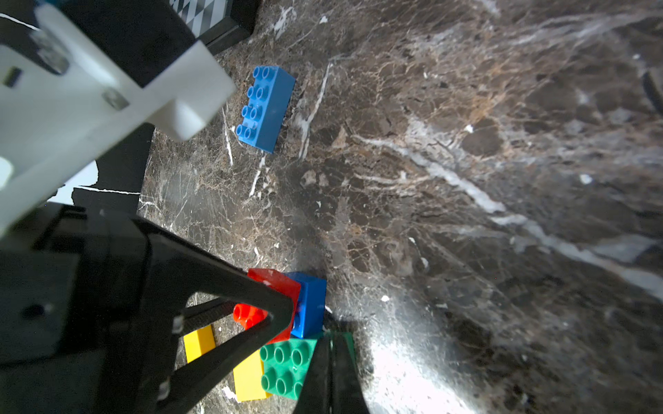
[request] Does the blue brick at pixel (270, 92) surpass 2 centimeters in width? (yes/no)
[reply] yes
